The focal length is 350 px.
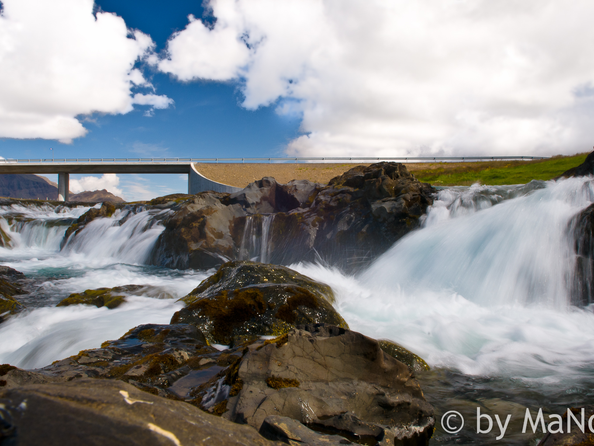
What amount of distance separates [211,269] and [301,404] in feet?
45.1

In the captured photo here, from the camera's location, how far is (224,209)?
745 inches

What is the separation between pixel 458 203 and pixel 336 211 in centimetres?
545

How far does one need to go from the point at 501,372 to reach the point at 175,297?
834 cm

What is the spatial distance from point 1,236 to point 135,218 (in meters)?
8.62

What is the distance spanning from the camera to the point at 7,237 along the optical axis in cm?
2305

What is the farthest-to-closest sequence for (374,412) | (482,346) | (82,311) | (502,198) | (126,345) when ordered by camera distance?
(502,198) > (82,311) > (482,346) > (126,345) > (374,412)

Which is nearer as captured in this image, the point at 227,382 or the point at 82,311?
the point at 227,382

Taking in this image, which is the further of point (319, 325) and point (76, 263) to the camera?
point (76, 263)

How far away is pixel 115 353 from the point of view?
4.56 m

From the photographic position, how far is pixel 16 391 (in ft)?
5.25

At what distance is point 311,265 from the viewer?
51.8 ft

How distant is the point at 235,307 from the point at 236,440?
15.5 ft

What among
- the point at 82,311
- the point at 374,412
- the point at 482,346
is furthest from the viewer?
the point at 82,311

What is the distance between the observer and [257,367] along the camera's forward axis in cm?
339

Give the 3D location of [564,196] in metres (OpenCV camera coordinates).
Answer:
(8.52, -0.84, 10.89)

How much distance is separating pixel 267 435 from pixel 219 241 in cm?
1532

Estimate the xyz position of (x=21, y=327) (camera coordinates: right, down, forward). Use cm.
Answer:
(-619, 235, 784)

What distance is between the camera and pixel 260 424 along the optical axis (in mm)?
2757

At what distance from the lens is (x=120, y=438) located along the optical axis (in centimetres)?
147

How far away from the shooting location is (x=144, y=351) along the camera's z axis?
4.67 meters

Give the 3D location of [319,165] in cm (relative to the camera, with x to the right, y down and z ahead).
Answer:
(312, -783, 4741)

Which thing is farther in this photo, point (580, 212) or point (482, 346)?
point (580, 212)
